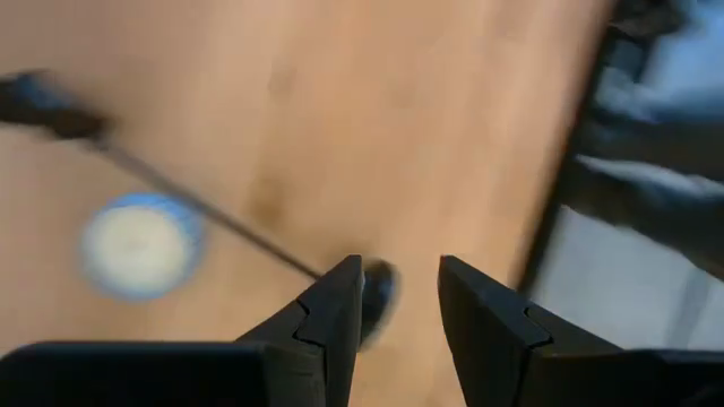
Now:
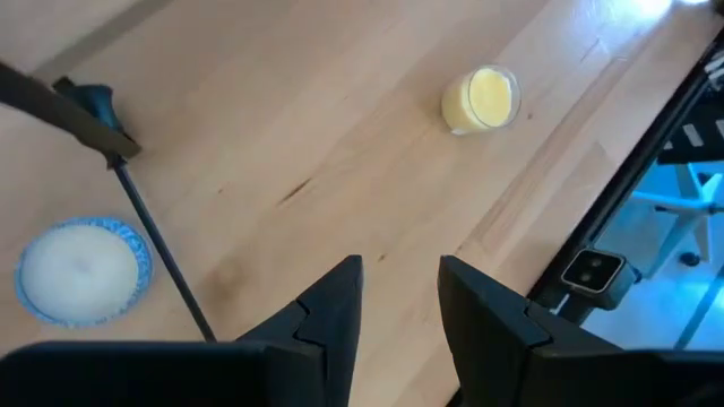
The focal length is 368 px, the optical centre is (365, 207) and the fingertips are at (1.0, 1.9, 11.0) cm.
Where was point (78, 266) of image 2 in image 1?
[130, 248]
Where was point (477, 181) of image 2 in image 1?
out of view
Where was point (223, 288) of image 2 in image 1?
[270, 207]
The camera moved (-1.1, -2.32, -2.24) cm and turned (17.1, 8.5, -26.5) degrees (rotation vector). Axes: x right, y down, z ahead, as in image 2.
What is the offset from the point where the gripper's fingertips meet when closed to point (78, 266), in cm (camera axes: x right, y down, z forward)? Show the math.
Match in image 1: (130, 248)
Lens distortion: small
Corrected for the turn = (130, 248) rotated by (-17.1, -8.5, 26.5) degrees = (16, 229)
Shift in x = 16 - 78 = -62 px
Pixels from centre = 16 - 365 = -349 px
Depth = (focal length * move right - pixels from centre * move ahead) / shift = (368 * (-1.1) - (-349) * (-2.24)) / (-62) = (-404.8 - 781.76) / (-62) = -1186.56 / (-62) = 19.1 cm
Right of the camera: about -15.1 cm
Down from the camera: about 3.1 cm
Offset = (right, down, depth) - fingertips = (-15.1, 3.1, 19.1) - (1.0, 1.9, 11.0) = (-16.1, 1.2, 8.1) cm
Is that point where the fingertips would close? no
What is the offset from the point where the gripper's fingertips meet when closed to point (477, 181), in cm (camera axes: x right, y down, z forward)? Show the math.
Match in image 1: out of view, so can't triangulate
Estimated depth: about 33.2 cm
Right of the camera = (x - centre x) * depth / focal length = (477 - 365) * 33.2 / 368 = 10.1 cm
Down from the camera = (y - centre y) * depth / focal length = (181 - 207) * 33.2 / 368 = -2.3 cm
Offset = (right, down, depth) - fingertips = (10.1, -2.3, 33.2) - (1.0, 1.9, 11.0) = (9.1, -4.2, 22.2) cm
Is that point where the fingertips would close? no
